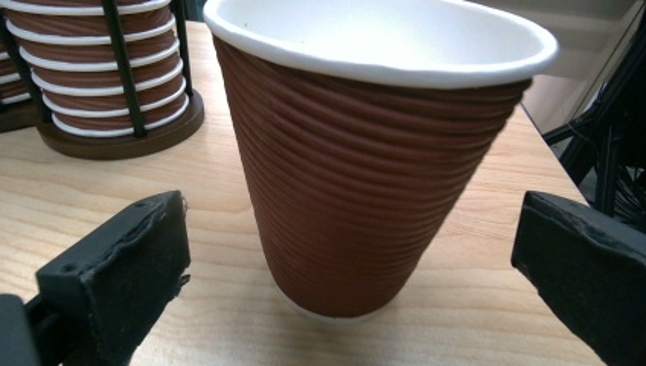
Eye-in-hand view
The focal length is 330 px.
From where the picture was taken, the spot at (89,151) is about 20.3 cm away.
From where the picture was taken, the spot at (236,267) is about 15.2 cm away.
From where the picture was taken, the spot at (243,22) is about 10.2 cm away.
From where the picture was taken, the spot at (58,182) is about 18.9 cm away.
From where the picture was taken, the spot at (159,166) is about 20.6 cm away.
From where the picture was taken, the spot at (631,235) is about 6.5 cm away.
